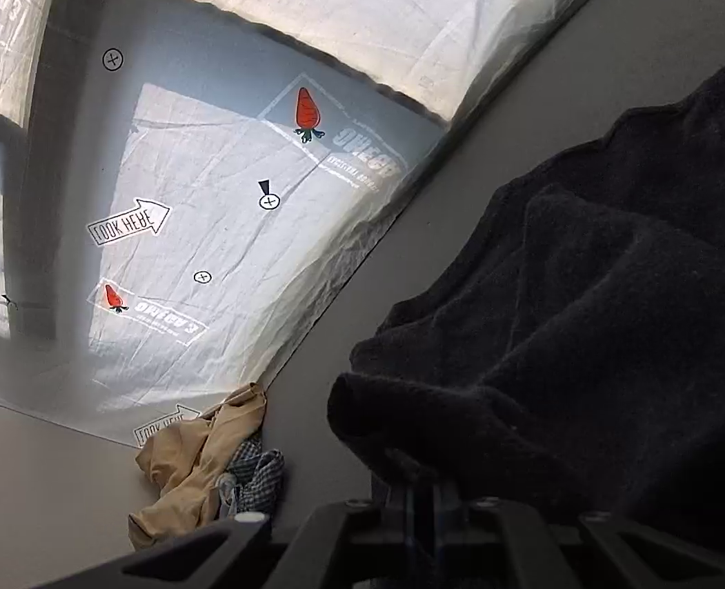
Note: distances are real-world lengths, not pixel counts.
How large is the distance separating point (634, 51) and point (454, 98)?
0.784 ft

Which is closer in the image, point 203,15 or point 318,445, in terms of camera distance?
point 203,15

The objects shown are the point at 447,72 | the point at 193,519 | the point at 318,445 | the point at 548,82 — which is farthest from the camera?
the point at 193,519

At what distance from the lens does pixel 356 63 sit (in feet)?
1.697

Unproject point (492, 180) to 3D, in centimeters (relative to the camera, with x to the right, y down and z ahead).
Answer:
(11.7, -10.6, 45.4)

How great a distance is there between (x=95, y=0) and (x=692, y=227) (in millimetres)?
595

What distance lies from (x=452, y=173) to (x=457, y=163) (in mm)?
13

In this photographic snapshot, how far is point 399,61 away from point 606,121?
0.259m

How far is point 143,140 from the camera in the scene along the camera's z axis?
1.931 ft

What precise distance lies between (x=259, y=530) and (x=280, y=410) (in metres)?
0.748

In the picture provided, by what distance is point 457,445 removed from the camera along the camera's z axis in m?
0.135

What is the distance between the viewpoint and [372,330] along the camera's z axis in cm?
57.4

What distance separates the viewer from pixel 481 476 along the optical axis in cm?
13.3

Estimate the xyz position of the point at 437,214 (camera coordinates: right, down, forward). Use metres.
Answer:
(0.077, -0.084, 0.535)

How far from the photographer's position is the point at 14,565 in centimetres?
67.1

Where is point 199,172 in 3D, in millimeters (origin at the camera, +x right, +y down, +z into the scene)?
(-213, -159, 632)

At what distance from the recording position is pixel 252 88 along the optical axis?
1.785 ft

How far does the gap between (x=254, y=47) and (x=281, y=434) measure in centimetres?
53.7

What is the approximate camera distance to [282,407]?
0.803 m

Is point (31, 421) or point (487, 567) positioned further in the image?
point (31, 421)

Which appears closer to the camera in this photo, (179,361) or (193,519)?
(193,519)

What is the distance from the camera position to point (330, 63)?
0.519 metres

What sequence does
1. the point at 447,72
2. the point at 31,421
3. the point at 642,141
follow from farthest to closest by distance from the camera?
the point at 31,421 > the point at 447,72 > the point at 642,141
